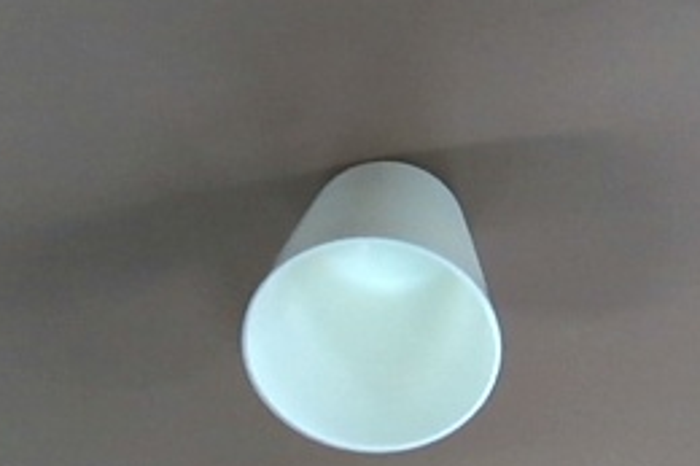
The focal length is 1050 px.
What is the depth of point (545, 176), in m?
0.37
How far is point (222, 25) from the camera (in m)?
0.35
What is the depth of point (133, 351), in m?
0.40
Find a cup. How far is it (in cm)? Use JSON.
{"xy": [421, 364], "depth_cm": 36.0}
